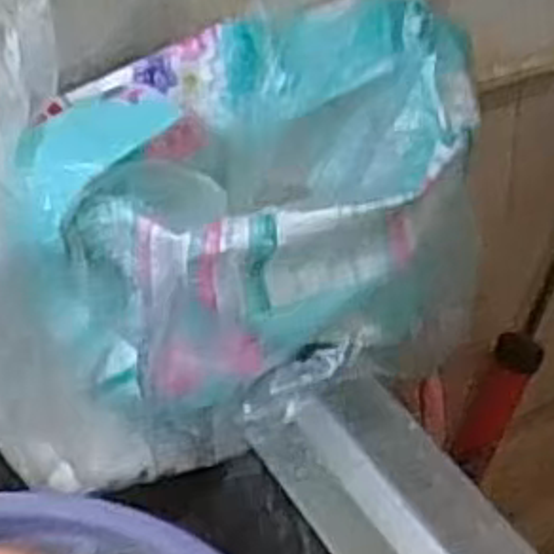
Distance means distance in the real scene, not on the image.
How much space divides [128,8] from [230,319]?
0.606 feet

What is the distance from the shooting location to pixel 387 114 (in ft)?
1.801

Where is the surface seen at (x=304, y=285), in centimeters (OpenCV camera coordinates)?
(1.3, 0.4, 54.3)

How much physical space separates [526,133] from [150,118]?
0.480 m

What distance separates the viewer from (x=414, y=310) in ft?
1.810

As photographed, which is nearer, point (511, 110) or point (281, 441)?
point (281, 441)

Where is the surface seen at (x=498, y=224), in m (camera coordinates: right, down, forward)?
(0.186, -0.044, 0.962)

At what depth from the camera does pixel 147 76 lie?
2.012 ft

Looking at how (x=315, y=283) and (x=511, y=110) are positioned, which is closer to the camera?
(x=315, y=283)

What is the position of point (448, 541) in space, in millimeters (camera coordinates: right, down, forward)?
(77, 119, 509)

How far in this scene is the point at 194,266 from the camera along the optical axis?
51.4 centimetres

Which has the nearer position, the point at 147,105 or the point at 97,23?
the point at 147,105

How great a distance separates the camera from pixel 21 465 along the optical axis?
25.79 inches

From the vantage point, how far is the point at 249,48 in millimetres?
598

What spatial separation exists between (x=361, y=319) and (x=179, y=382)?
9.5 cm

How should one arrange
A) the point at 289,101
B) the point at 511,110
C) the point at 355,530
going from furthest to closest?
the point at 511,110 > the point at 289,101 > the point at 355,530

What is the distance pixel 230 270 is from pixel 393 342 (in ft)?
0.303

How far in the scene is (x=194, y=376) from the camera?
0.560 meters

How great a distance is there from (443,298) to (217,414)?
0.415 feet

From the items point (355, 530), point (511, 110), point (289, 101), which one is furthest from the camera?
point (511, 110)

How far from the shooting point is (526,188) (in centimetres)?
95.5

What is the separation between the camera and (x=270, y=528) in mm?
605

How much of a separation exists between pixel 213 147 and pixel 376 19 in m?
0.121
